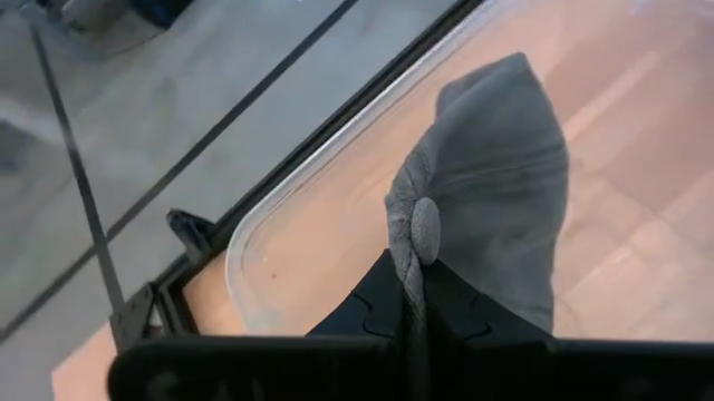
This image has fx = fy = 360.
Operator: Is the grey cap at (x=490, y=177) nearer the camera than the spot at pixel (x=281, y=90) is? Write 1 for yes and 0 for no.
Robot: 1
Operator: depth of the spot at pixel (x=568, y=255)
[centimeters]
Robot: 27.1 centimeters.
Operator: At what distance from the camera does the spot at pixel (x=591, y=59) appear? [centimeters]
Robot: 32.4 centimeters.
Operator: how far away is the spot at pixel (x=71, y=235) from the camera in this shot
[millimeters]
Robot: 1801 millimeters.
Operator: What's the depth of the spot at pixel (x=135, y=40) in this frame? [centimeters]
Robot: 227.0 centimeters.
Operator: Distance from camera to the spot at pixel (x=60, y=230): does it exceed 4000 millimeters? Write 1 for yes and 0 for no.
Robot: 0
